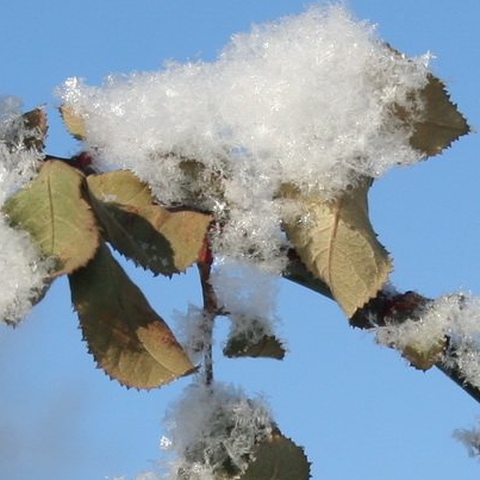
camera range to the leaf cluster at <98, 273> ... 0.265 m
